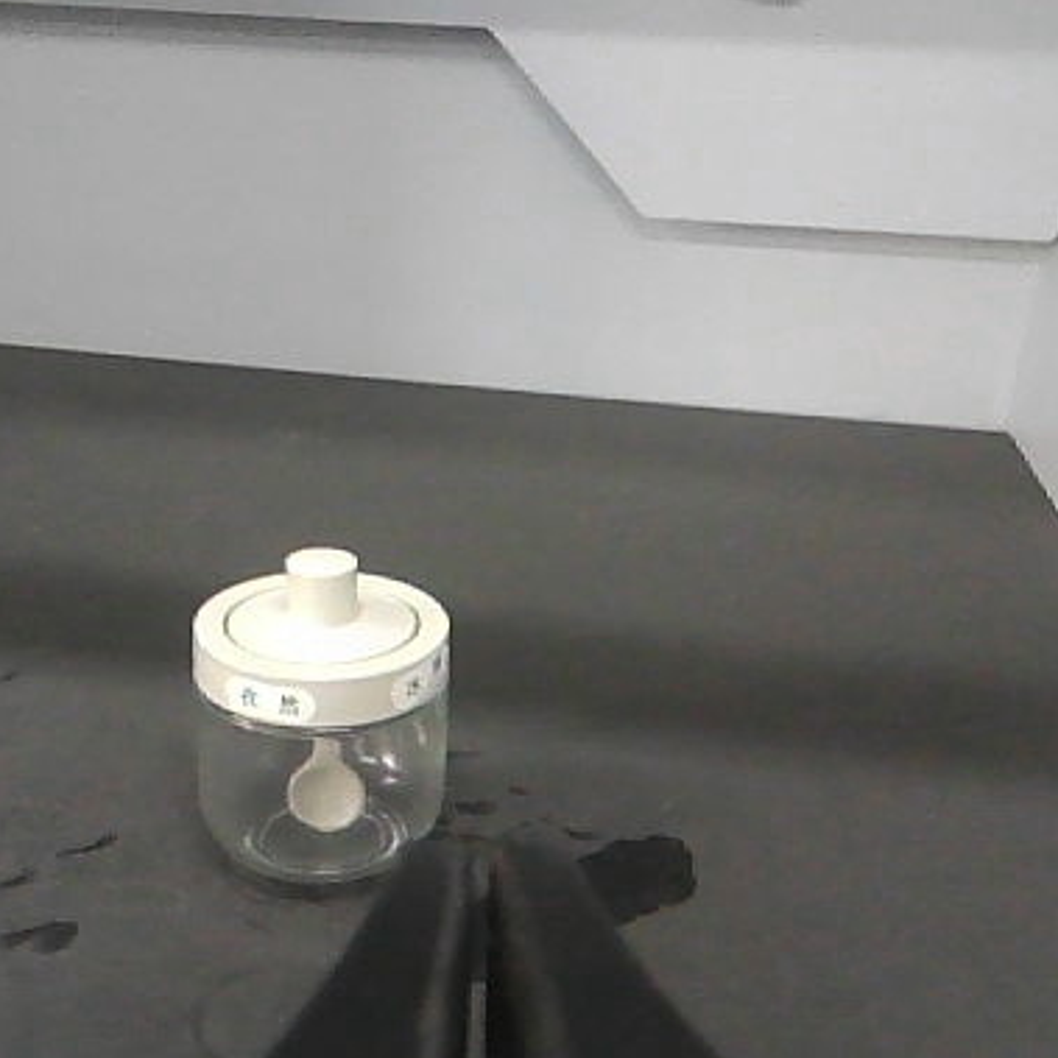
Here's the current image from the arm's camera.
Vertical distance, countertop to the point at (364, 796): 0.036 meters
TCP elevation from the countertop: 0.191 meters
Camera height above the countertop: 0.268 meters
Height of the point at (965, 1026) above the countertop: 0.000 meters
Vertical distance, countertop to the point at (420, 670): 0.076 meters
